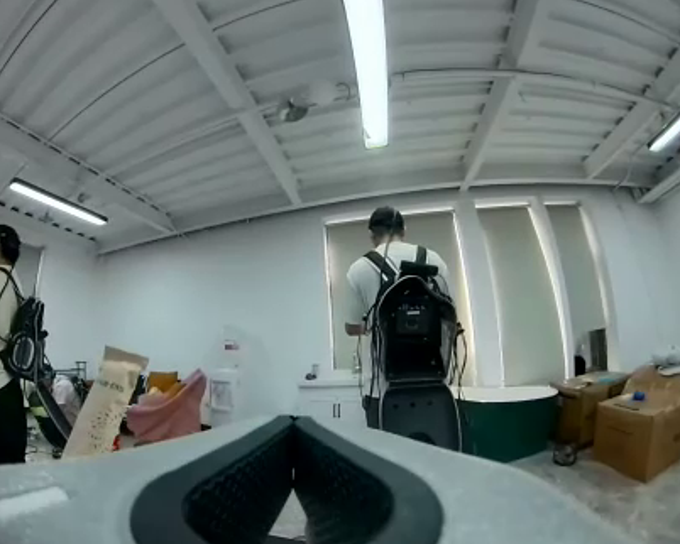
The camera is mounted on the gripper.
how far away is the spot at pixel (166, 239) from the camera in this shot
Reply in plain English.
The spot at pixel (166, 239) lies at roughly 3.29m from the camera.

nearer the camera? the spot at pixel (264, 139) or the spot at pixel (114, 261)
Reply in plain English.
Of the spot at pixel (264, 139) and the spot at pixel (114, 261), the lower depth value goes to the spot at pixel (264, 139).

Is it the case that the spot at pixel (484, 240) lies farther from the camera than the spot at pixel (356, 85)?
Yes

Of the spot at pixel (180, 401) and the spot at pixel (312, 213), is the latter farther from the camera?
Yes

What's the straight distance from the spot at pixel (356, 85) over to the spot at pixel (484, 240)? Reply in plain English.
Straight-line distance, the spot at pixel (356, 85) to the spot at pixel (484, 240): 2.25m.

